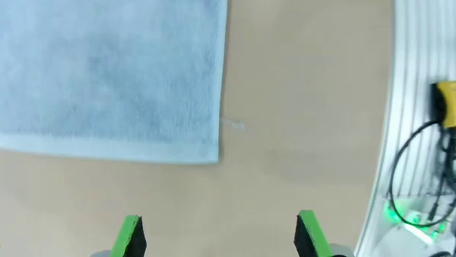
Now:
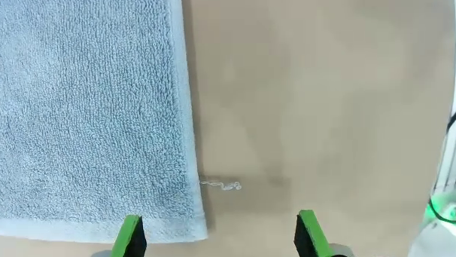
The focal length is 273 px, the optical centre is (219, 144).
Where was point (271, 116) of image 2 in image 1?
[266, 84]
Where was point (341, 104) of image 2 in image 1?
[308, 84]
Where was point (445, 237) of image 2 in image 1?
[408, 238]
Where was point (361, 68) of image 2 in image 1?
[321, 64]
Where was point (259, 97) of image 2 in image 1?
[260, 72]
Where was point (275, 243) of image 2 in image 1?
[262, 176]
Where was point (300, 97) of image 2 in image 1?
[284, 76]
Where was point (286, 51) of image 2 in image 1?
[278, 49]
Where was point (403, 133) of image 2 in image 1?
[351, 109]
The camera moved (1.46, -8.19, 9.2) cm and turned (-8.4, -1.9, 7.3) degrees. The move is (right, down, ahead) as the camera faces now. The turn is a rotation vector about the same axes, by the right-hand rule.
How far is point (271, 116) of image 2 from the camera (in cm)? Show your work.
In image 1: (266, 84)
Lens distortion: small
Without the rotation = (266, 84) rotated by (8.4, 1.9, -7.3) degrees = (267, 33)
Shift in y = 33 - 116 = -83 px
Pixels from centre = 33 - 144 = -111 px
Depth = (focal length * move down - pixels from centre * move ahead) / shift = (273 * (-8.19) - (-111) * 9.2) / (-83) = (-2235.87 - (-1021.2)) / (-83) = -1214.67 / (-83) = 14.6 cm
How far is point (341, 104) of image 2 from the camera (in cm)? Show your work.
In image 1: (308, 84)
Lens distortion: too large to triangulate
Depth ~ 14.2 cm
